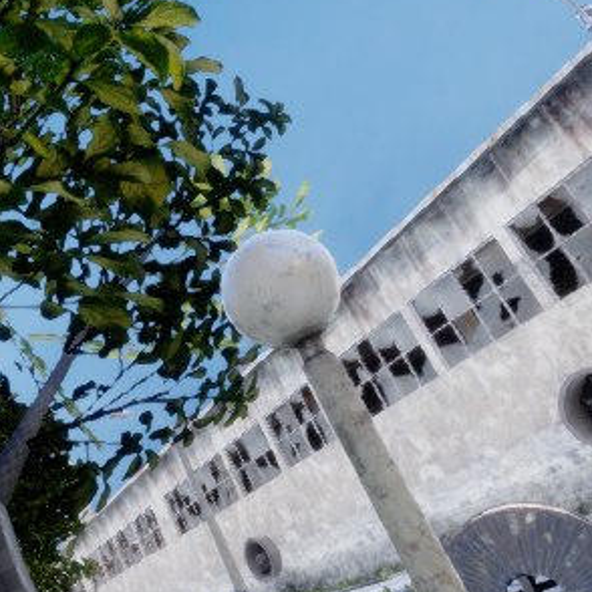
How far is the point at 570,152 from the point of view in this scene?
1848 centimetres

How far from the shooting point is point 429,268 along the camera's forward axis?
71.7ft

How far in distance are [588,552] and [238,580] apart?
19841 millimetres

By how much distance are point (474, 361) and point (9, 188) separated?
799 inches

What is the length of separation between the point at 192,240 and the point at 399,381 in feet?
136

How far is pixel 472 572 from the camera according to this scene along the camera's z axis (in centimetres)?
756

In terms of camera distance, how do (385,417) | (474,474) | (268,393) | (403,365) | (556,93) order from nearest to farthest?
1. (556,93)
2. (474,474)
3. (385,417)
4. (268,393)
5. (403,365)

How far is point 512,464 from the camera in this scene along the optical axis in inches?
812

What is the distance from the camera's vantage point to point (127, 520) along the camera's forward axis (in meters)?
41.5

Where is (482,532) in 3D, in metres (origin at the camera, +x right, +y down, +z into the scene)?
(2.05, 2.73, 7.62)

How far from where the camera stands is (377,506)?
157 cm

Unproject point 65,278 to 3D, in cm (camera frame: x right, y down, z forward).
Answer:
(-89, -6, 238)

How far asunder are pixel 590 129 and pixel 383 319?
27.4 feet

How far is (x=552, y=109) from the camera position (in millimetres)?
18680

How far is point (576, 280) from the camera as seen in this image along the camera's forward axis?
1491 inches

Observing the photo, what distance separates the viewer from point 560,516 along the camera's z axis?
745cm

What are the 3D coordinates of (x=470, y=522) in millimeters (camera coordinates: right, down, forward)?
(1927, 2638, 7672)

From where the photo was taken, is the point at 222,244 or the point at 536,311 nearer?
the point at 222,244

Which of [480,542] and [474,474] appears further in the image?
[474,474]

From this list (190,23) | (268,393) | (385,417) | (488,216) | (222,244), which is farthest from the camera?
(268,393)

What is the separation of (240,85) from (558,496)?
1807cm

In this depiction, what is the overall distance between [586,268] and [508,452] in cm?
1654

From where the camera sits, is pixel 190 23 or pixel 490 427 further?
pixel 490 427
